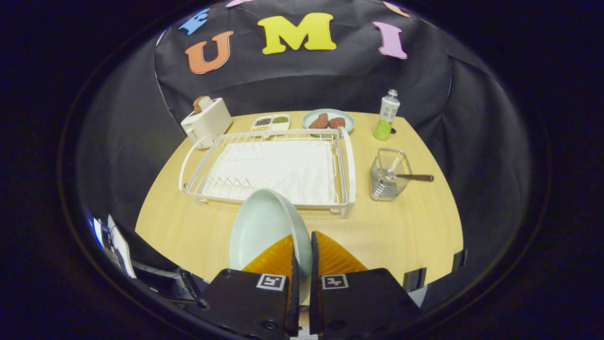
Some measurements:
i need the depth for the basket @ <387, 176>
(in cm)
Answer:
29 centimetres
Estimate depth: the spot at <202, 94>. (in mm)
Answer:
601 millimetres
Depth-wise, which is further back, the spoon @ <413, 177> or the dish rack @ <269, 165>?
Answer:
the dish rack
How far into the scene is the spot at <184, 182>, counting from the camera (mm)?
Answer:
409 millimetres
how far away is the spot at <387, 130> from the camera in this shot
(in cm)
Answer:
46 centimetres
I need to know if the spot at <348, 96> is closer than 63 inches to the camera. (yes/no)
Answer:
yes
